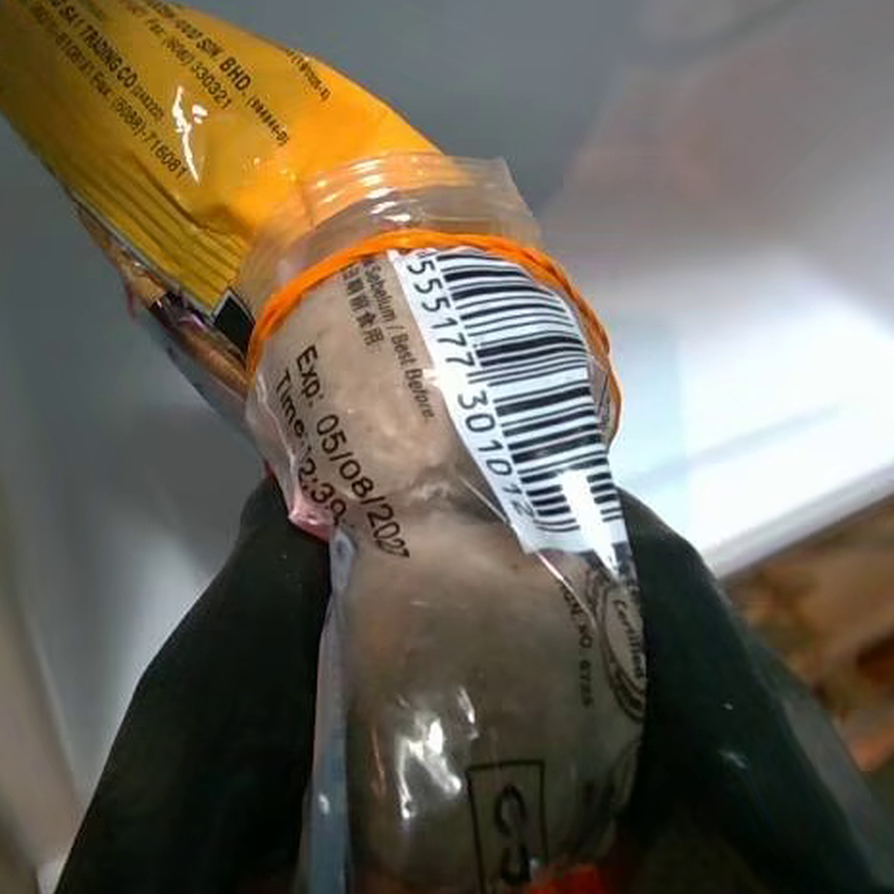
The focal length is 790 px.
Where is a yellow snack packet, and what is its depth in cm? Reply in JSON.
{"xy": [179, 124], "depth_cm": 8.5}
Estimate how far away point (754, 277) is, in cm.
33.2
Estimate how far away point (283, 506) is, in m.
0.072
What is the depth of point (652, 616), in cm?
6.2
